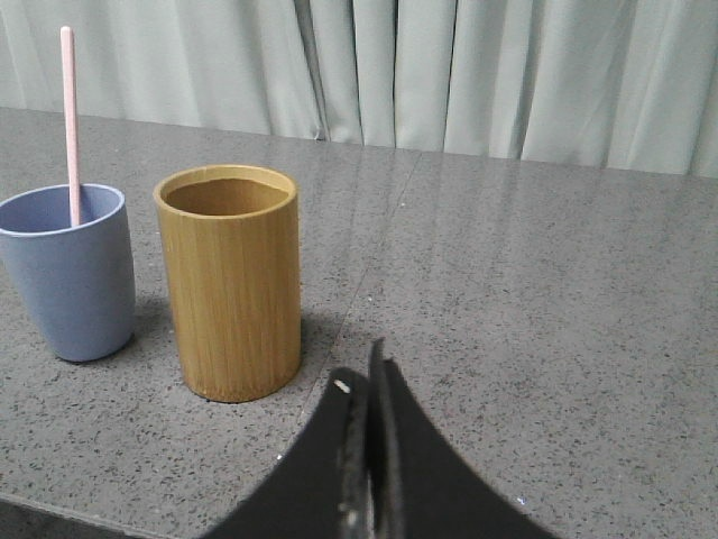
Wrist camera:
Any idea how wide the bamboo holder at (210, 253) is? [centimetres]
Roughly 7.6 cm.
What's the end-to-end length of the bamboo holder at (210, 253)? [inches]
Best guess, 5.9 in.
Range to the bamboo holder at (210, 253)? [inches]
The camera is 11.7 in from the bamboo holder at (210, 253).
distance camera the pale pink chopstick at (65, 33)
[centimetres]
The pale pink chopstick at (65, 33) sits about 36.8 cm away.
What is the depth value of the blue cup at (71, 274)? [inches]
Roughly 13.4 in.
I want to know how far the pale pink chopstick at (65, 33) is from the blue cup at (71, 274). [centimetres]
About 16.2 cm, straight-line.
